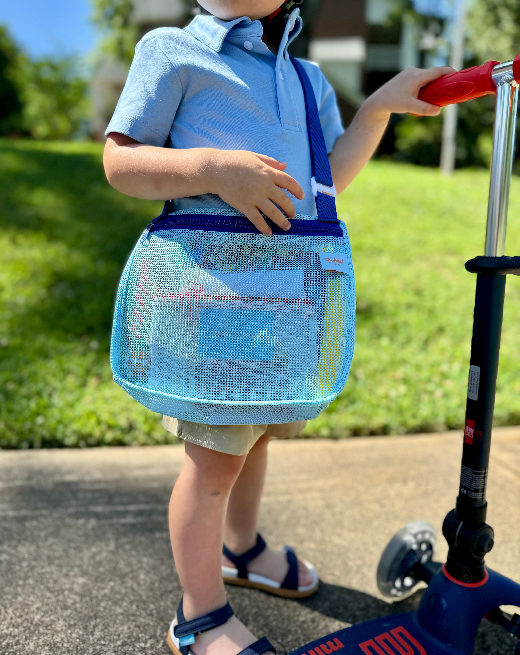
Prompt: How much is the width of the light blue polo shirt?
Response: 0.254m

Prompt: Grasp planning: width of the blue mesh bag?
Response: 0.282m

Prompt: how wide is the navy sandal at pixel (x=263, y=581), more than 0.048m?
Response: yes

Prompt: Quick one: is the red scooter handlebar grip at pixel (x=459, y=86) under 0.015m wide?
Response: no

Prompt: Along the viewing direction, how far away is the short sleeve at pixel (x=148, y=97)?
Response: 1.002m

